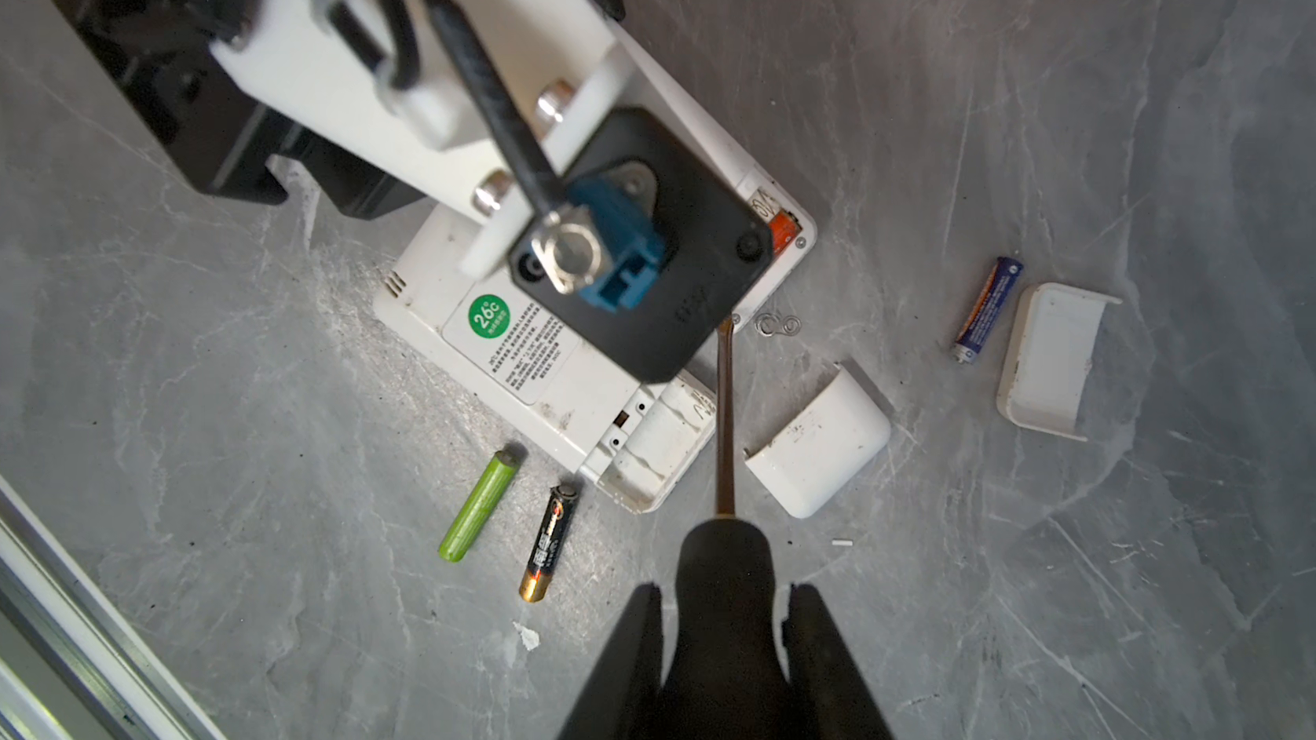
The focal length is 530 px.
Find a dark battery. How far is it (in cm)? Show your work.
Location: (561, 495)
Opposite edges: (529, 602), (567, 484)
Span in the image = √((567 − 529)² + (602 − 484)²) = 124 px
Real span ≈ 4.6 cm
Distance = focal length × real span ÷ span in the image = 530 × 4.6 ÷ 124 = 19.7 cm
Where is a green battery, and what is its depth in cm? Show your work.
Location: (503, 466)
Opposite edges: (446, 560), (511, 453)
Span in the image = √((511 − 446)² + (560 − 453)²) = 125 px
Real span ≈ 4.6 cm
Distance = focal length × real span ÷ span in the image = 530 × 4.6 ÷ 125 = 19.5 cm
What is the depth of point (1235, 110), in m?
0.219
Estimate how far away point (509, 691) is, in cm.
22.1
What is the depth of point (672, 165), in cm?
7.5
